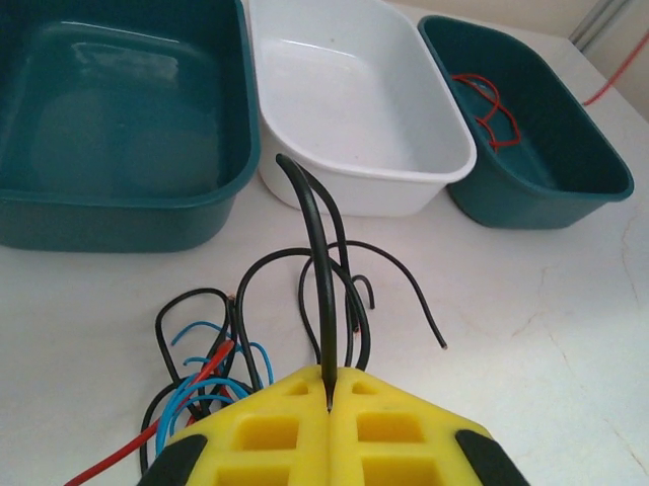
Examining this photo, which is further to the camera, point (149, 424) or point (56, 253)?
point (56, 253)

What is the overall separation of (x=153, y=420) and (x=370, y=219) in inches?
7.81

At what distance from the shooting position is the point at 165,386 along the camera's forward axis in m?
0.20

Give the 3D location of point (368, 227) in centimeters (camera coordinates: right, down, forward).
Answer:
(3.3, -1.2, 30.6)

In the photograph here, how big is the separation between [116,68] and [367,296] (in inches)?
10.41

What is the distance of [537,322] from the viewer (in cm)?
30.7

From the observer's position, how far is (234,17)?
0.30 meters

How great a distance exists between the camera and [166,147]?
285 millimetres

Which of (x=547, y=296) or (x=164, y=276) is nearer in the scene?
(x=164, y=276)

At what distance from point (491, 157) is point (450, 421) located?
0.882 feet

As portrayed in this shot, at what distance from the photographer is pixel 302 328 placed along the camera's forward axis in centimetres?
24.4

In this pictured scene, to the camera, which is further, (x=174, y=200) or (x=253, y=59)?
(x=253, y=59)

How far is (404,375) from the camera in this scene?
9.75 inches

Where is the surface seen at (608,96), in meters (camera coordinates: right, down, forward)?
(0.446, -0.230, 0.621)

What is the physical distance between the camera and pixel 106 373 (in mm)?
197

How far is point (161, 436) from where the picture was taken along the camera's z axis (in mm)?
168

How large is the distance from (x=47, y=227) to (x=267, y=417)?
17.5 centimetres
